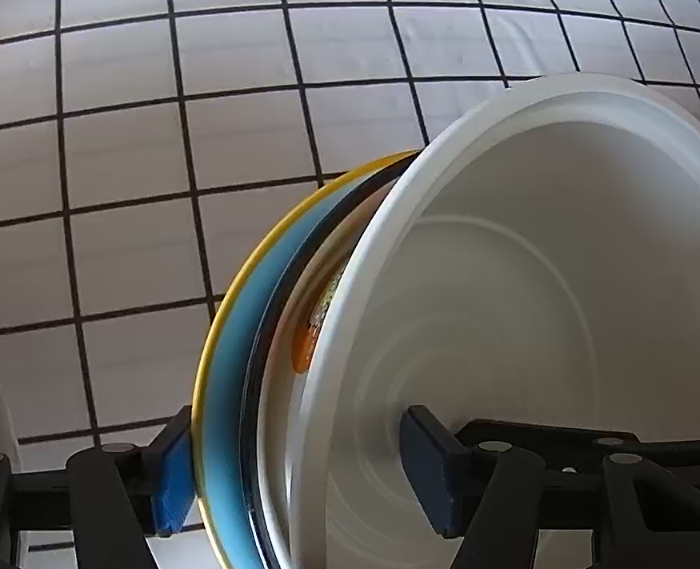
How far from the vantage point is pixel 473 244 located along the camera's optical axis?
0.504 feet

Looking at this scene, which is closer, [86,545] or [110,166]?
[86,545]

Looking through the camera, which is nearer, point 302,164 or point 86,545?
point 86,545

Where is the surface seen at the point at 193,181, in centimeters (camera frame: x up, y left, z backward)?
(3.8, 5.7, -21.3)

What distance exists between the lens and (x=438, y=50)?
0.824 feet

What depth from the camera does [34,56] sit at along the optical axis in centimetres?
20.3

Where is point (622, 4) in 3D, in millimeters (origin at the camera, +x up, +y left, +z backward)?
(160, -161, -294)

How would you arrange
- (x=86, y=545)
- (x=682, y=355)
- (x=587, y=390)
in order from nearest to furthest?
(x=86, y=545) < (x=682, y=355) < (x=587, y=390)

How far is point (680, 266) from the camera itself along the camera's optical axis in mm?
142

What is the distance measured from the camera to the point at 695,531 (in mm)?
68

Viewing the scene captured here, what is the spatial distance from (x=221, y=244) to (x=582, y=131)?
13.4cm

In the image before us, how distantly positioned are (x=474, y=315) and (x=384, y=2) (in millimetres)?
162

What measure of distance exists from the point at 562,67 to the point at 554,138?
17.4 cm

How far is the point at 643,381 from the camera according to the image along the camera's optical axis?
0.160 metres

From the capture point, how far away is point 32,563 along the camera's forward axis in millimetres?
174

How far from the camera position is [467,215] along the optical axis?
0.148 metres

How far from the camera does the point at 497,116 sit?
0.104 meters

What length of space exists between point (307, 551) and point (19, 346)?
0.488 ft

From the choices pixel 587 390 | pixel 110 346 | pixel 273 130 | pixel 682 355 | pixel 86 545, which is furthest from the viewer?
pixel 273 130

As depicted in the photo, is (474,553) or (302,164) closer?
(474,553)

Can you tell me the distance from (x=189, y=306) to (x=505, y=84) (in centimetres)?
17.0

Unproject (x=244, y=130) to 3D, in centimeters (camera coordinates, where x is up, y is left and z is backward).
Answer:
(5.9, 4.0, -22.1)

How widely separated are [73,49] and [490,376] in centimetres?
19.6
